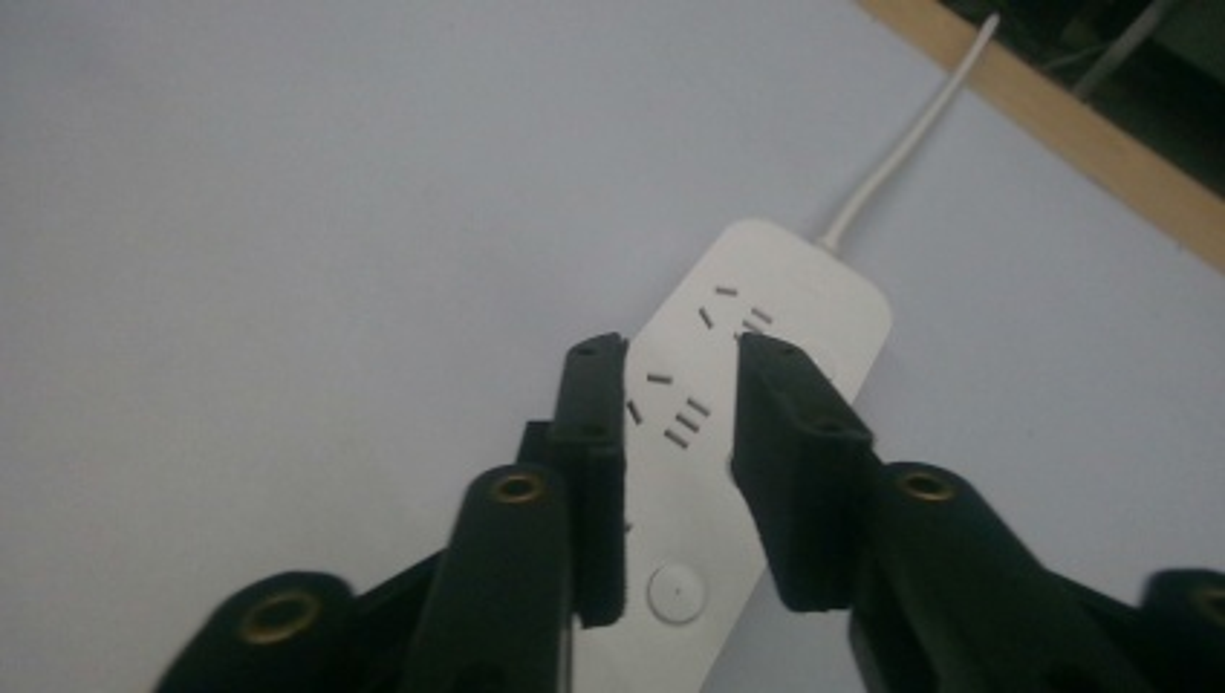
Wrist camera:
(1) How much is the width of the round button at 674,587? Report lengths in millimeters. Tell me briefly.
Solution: Looks like 14 millimeters.
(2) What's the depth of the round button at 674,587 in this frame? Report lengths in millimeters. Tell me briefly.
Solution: About 158 millimeters from the camera.
